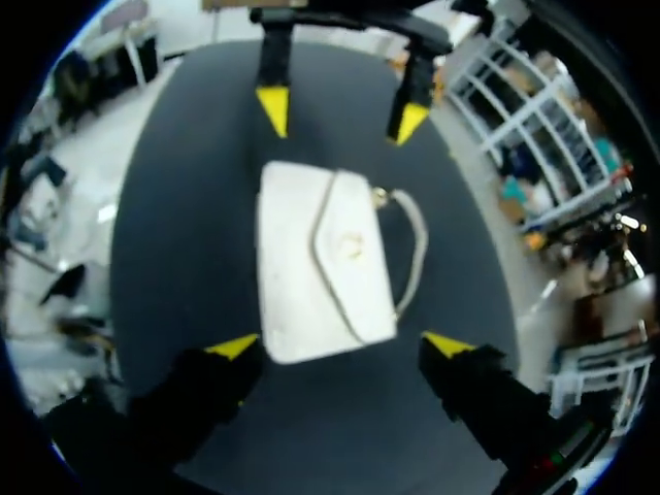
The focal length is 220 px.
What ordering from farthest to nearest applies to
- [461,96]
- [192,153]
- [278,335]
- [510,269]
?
[461,96], [510,269], [192,153], [278,335]

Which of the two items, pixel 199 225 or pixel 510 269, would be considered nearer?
pixel 199 225

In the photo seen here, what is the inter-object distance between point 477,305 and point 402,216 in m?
0.214

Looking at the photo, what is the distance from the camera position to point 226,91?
0.299 metres

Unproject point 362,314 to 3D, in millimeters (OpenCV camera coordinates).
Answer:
(21, 54, 202)

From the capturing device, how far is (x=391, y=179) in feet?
1.135

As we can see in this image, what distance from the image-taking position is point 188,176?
23.4 cm

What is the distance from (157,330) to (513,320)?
2.049 ft

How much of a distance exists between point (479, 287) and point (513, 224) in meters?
2.266

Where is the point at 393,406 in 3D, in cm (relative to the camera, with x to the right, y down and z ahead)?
(7.0, 19.7, 23.2)

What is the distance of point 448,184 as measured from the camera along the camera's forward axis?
405mm

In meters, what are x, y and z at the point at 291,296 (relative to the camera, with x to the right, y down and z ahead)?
(-0.042, 0.035, 0.186)

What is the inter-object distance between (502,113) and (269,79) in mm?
3174

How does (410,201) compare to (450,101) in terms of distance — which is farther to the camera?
(450,101)

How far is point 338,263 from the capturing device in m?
0.209

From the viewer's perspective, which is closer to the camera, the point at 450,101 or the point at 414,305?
the point at 414,305

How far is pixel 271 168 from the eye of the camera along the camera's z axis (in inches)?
8.53

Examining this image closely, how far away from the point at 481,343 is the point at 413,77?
0.400m

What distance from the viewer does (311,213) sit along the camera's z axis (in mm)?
216

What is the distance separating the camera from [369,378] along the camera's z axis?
0.774 feet

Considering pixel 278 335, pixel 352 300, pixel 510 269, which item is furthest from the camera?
pixel 510 269

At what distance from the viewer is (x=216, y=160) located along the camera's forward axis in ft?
0.835

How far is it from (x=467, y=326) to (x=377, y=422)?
212mm
